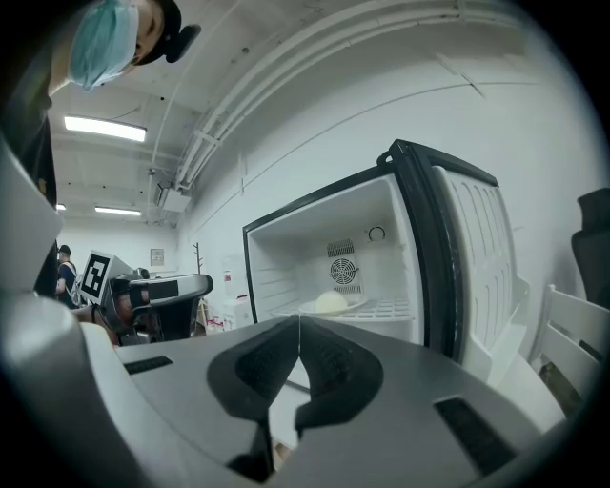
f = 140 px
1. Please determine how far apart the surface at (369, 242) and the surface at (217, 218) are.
roughly 207.8 cm
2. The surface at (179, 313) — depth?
roughly 13.0 cm
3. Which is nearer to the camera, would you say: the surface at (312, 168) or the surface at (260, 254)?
the surface at (260, 254)
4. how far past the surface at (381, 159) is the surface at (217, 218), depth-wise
roughly 171.2 cm
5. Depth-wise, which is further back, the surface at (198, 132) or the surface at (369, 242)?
the surface at (198, 132)
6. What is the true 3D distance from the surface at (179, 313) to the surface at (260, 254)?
roughly 28.8 cm
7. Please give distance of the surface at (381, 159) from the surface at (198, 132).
roughly 197.4 cm
